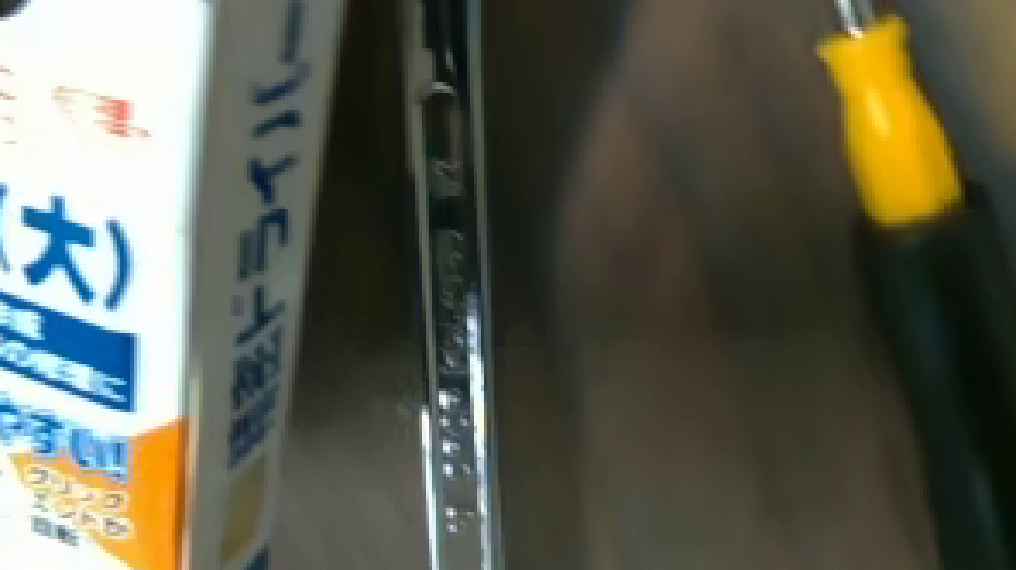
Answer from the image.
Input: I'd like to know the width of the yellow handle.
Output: 1.1 centimeters
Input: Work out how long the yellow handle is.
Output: 2.3 centimeters
